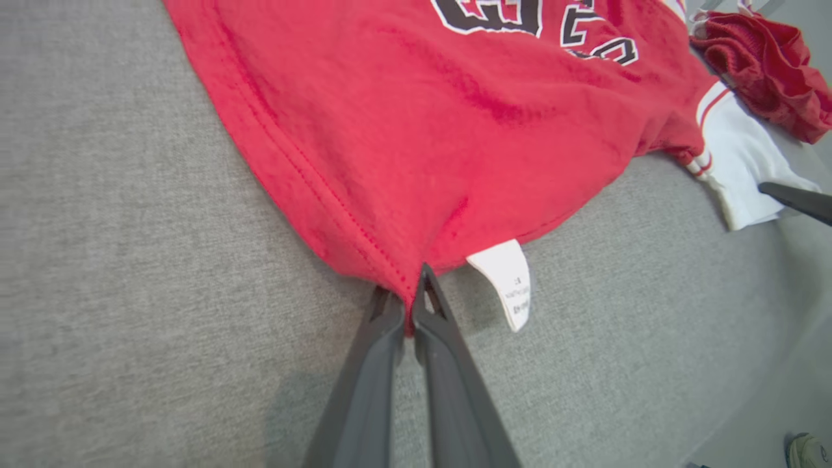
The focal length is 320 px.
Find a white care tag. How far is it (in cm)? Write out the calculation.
Location: (507, 286)
Endpoints: (490, 248), (529, 308)
Size in pixels = sqrt((529 - 490)**2 + (308 - 248)**2) = 72 px
Physical size ~ 2.7 cm
Distance from the camera = focal length * physical size / size in pixels = 320 * 2.7 / 72 = 12.0 cm
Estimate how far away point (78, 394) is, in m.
0.081
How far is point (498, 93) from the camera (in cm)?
15.7
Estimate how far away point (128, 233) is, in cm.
9.8
